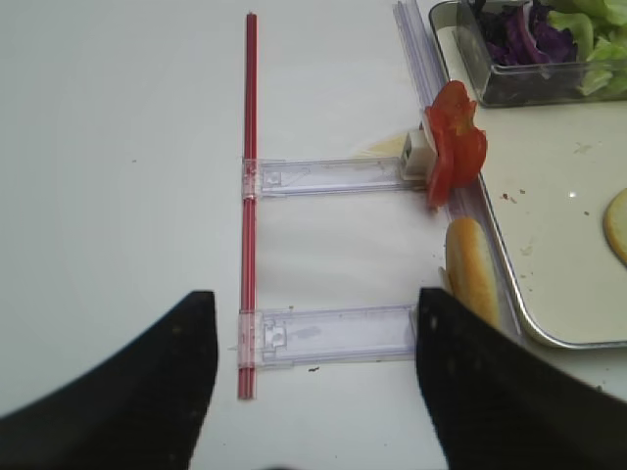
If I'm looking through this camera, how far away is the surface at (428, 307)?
It's about 4.3 in away.
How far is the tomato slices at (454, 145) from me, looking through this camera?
14.3 in, roughly.
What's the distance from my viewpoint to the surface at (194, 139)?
About 16.8 in from the camera.
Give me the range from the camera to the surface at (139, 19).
Roughly 20.4 in from the viewpoint.
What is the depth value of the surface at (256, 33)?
The camera is 19.9 in from the surface at (256, 33).
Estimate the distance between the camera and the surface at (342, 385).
Approximately 12.4 in.
